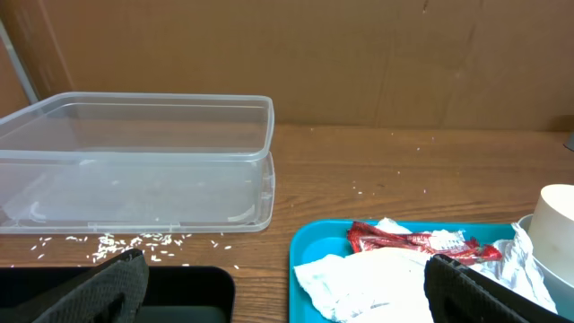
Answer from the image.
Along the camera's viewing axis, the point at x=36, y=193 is 30 centimeters out.
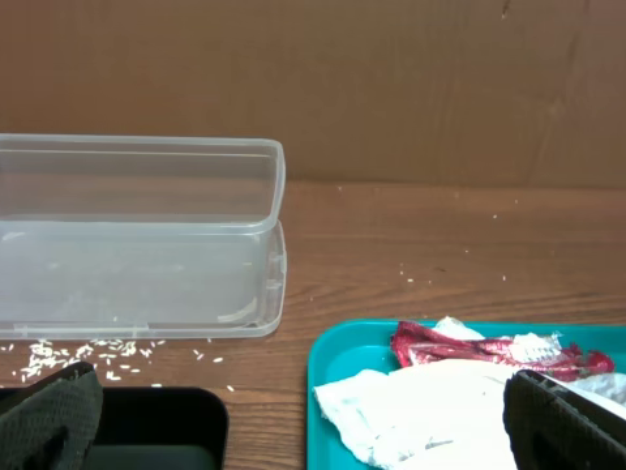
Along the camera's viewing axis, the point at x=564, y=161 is 61 centimeters out.
